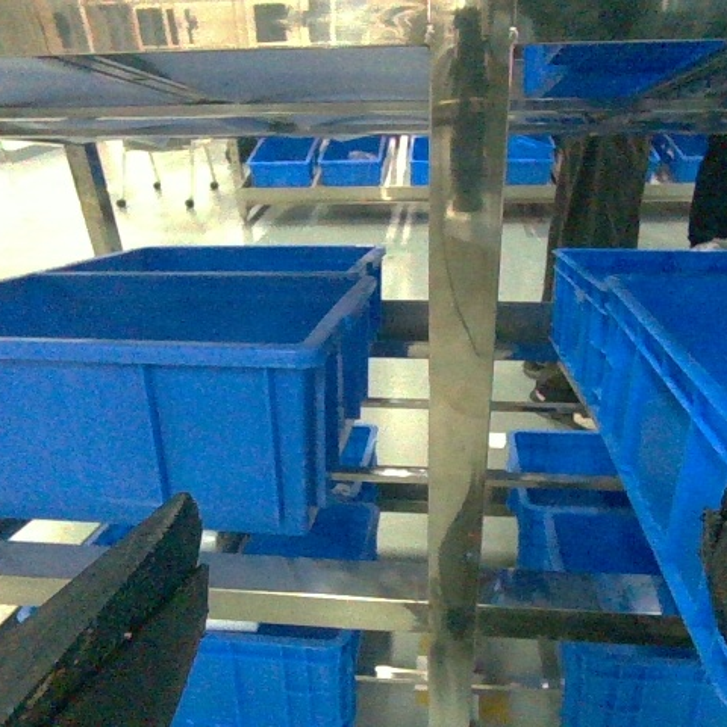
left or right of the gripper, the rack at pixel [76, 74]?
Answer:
That's left.
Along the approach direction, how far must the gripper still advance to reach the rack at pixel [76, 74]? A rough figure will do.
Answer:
The rack at pixel [76, 74] is 37 centimetres ahead.
